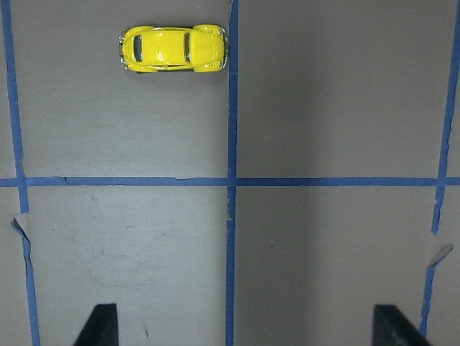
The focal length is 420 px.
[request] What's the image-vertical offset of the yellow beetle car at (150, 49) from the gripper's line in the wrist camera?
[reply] 14.4 cm up
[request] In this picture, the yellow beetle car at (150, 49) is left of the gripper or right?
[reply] left
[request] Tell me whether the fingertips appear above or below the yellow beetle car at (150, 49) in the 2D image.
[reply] below
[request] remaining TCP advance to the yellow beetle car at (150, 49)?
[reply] 27.5 cm
